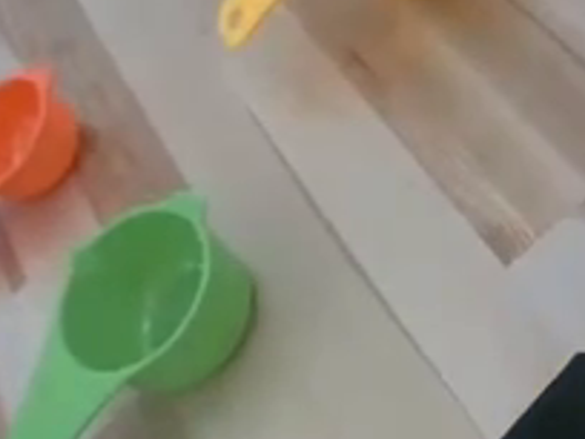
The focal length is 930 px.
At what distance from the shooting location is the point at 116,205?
484 millimetres

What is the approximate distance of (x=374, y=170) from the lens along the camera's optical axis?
402mm

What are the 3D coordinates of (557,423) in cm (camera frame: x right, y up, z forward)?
(2.4, -1.8, 8.1)

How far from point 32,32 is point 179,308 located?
0.819 feet

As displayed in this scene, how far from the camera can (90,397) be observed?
1.233ft

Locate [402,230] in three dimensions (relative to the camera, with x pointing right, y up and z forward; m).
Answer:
(0.045, -0.005, 0.379)

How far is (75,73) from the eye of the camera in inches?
21.80

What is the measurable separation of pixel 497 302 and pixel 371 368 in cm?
5.5

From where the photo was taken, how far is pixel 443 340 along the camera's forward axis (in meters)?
0.345

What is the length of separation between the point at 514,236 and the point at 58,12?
0.347 meters

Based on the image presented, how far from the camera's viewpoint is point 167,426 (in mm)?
401

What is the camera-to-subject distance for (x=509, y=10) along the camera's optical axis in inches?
15.82

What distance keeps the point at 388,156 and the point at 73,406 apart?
155mm

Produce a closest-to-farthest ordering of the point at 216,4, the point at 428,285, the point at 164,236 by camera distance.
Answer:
the point at 428,285 → the point at 164,236 → the point at 216,4

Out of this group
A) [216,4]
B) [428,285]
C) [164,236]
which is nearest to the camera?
[428,285]

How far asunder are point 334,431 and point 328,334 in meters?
0.040

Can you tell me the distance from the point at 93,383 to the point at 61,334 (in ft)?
0.096

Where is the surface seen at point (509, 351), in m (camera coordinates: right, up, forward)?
(0.077, -0.047, 0.327)

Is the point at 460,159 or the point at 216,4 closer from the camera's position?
the point at 460,159

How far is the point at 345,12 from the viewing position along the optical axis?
1.506 ft

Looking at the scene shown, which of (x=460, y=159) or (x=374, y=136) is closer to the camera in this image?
(x=460, y=159)

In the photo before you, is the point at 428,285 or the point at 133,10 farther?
the point at 133,10

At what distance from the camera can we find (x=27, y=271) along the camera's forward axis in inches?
19.55
